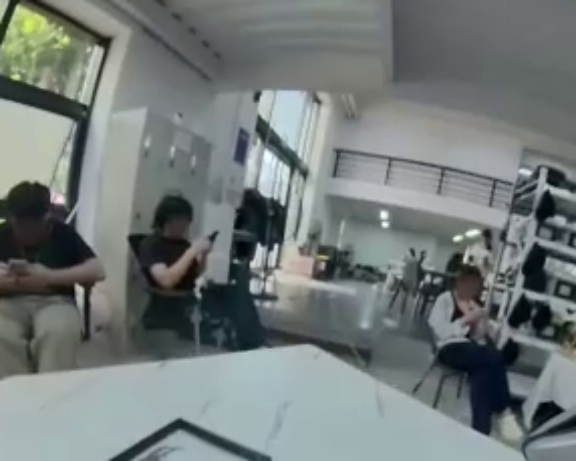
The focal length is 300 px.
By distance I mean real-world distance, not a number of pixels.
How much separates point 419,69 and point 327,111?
7.795 feet

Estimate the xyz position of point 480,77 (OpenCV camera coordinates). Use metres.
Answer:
(1.688, -1.555, 2.566)

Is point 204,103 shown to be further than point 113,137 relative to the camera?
Yes

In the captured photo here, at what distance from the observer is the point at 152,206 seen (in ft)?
7.984

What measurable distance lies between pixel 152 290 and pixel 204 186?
1456 mm

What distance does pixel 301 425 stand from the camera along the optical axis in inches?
15.33

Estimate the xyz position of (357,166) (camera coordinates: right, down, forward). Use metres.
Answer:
(1.118, -1.097, 5.150)

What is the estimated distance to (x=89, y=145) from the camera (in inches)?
96.84

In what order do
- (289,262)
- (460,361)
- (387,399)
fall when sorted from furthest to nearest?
(289,262) → (460,361) → (387,399)

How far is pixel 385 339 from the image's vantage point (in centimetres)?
298.9

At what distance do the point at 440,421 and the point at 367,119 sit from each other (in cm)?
537.7

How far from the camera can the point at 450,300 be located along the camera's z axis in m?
1.980

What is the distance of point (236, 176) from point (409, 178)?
2.671m

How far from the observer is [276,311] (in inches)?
129.11

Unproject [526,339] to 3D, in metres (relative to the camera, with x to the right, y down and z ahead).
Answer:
(1.769, 0.698, 1.739)

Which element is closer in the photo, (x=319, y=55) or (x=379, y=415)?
(x=379, y=415)

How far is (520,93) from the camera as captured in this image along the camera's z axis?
8.151 feet

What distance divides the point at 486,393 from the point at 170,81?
3.721 meters

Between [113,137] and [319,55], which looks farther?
[319,55]

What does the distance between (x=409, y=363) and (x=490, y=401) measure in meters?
1.425

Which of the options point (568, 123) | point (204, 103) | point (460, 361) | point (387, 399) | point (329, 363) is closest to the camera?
point (387, 399)

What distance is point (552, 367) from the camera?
4.339 ft

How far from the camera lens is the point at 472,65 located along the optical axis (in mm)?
2451
